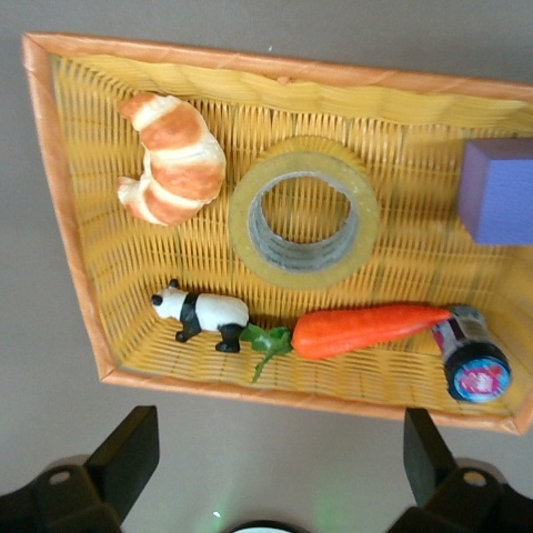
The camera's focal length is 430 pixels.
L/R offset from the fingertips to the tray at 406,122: right 8.4 centimeters
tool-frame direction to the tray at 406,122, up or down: up
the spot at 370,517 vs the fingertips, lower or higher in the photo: lower
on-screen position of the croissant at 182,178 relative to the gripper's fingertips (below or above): above
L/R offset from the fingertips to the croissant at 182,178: left 7.8 centimeters
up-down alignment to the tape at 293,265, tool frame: up 5.0 centimeters
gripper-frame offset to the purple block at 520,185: right 14.8 centimeters, up 10.7 centimeters, forward 12.4 centimeters
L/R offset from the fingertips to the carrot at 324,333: right 2.5 centimeters
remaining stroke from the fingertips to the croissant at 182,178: 15.0 centimeters
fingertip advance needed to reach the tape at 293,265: 18.6 centimeters
